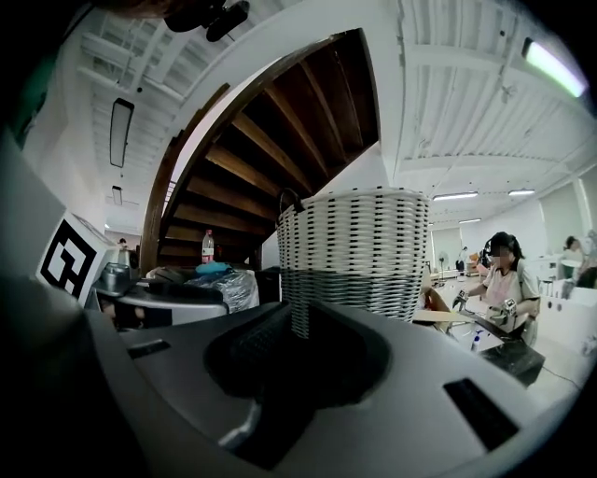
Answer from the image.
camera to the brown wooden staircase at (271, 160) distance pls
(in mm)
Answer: 1096 millimeters.
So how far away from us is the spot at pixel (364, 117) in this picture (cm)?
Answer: 116.3 centimeters.
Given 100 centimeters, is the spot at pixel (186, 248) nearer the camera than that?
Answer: No.
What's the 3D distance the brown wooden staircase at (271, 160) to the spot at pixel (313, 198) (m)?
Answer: 1.058 meters.
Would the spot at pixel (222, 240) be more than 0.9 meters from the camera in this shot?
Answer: Yes.
